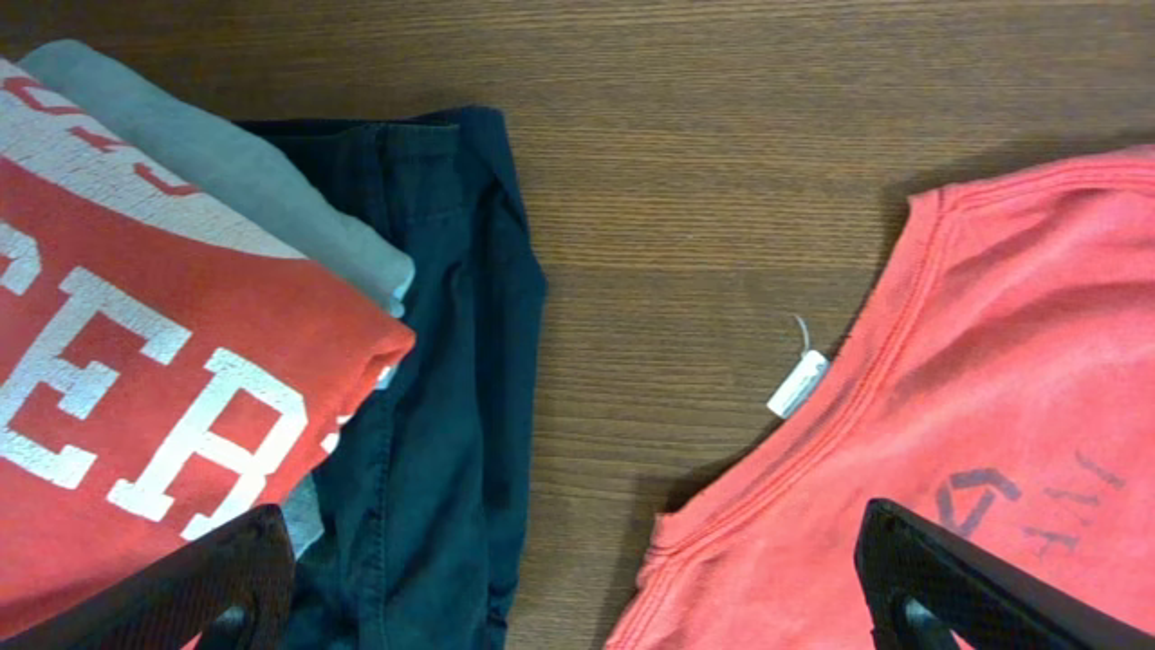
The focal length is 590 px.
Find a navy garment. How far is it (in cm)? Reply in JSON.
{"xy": [406, 575], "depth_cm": 22.7}
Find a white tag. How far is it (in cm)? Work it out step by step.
Position in the image: (807, 372)
Edges: (776, 414), (821, 356)
Size in the image = √((821 − 776)² + (414 − 356)²) = 73 px
Real size ≈ 3.3 cm
Distance = focal length × real size ÷ size in the image = 590 × 3.3 ÷ 73 = 26.7 cm
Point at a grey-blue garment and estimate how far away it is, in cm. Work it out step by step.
Position in the image: (206, 150)
Edges: (47, 45), (410, 281)
Size in the image = √((410 − 47)² + (281 − 45)²) = 433 px
Real size ≈ 15.7 cm
Distance = focal length × real size ÷ size in the image = 590 × 15.7 ÷ 433 = 21.4 cm
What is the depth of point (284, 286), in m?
0.18
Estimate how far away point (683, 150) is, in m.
0.28
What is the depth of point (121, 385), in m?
0.16
